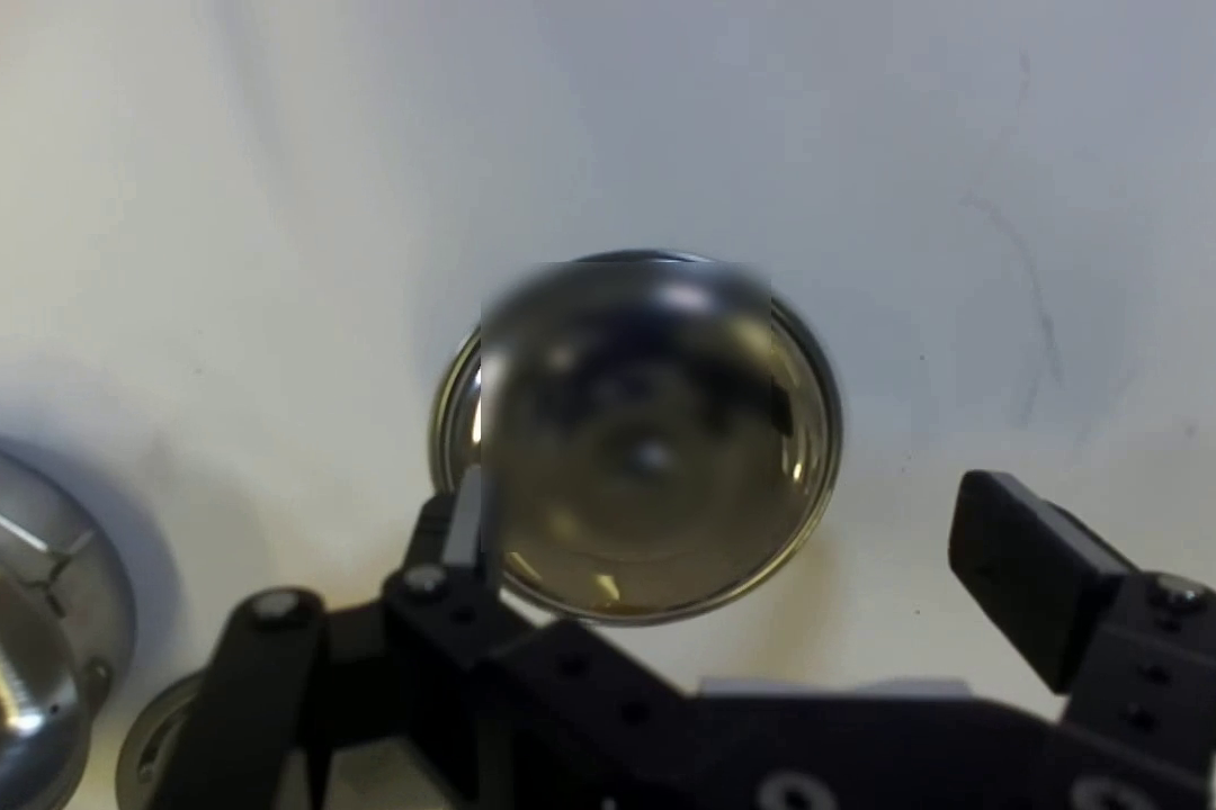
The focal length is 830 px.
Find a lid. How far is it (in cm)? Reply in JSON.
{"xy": [655, 440], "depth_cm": 17.9}
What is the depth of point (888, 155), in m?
0.159
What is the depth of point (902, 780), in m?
0.084
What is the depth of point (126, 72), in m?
0.162
